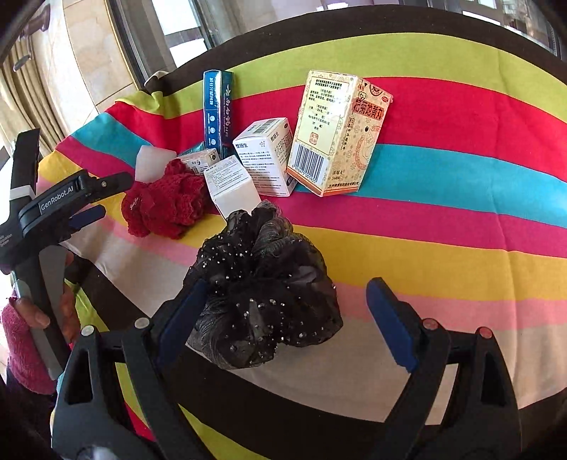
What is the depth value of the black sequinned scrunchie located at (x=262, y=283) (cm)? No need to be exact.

9cm

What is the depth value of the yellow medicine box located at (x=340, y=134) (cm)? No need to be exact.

15cm

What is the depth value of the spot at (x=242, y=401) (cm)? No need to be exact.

10cm

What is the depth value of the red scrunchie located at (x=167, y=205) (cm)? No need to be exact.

20cm

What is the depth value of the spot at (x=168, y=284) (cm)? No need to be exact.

17cm

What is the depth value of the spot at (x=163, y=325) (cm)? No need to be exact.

7cm

